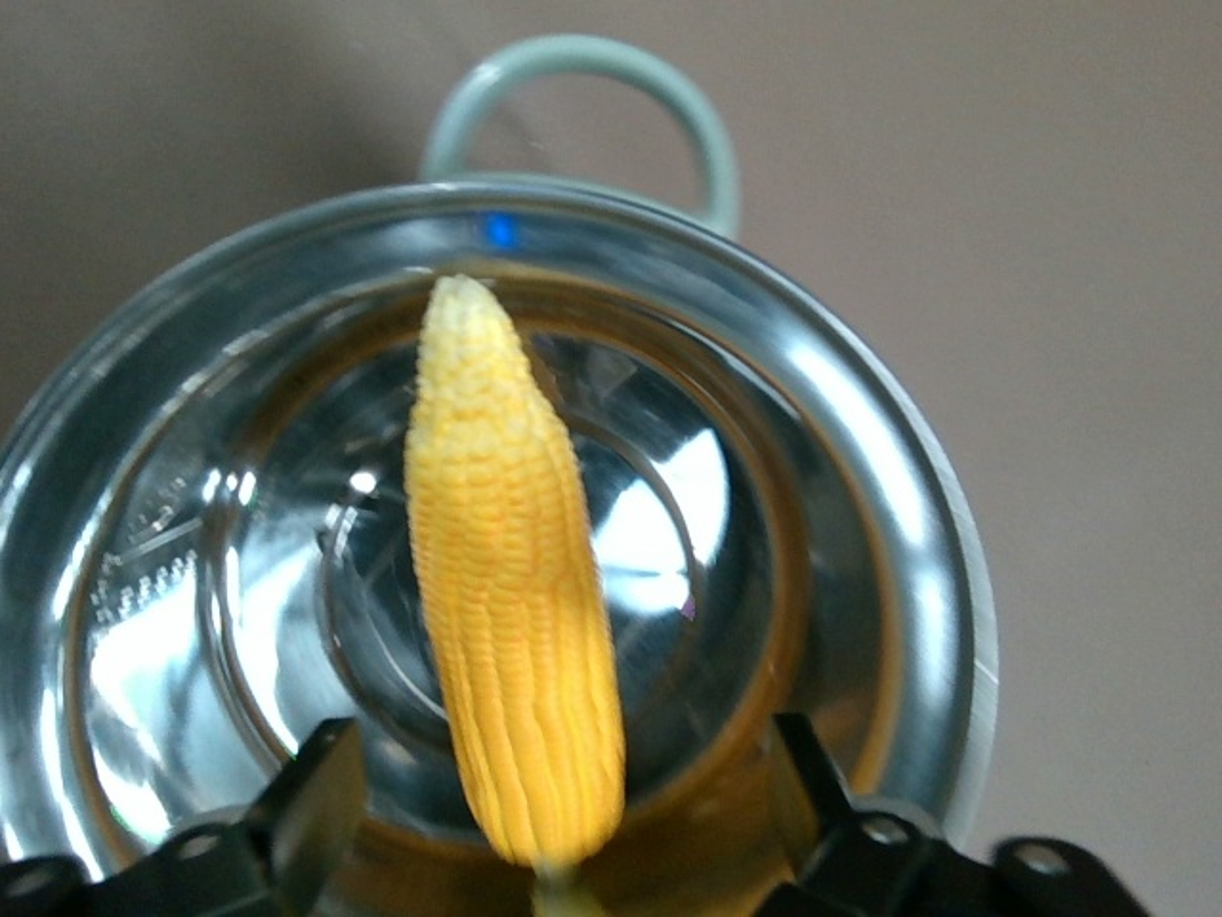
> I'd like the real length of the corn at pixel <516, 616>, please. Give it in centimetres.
Roughly 14.8 cm.
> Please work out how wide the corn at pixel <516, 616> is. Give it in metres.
Roughly 0.041 m.
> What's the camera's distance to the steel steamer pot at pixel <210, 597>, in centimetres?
Roughly 20.5 cm.
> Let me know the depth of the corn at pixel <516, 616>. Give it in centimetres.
Roughly 17.1 cm.
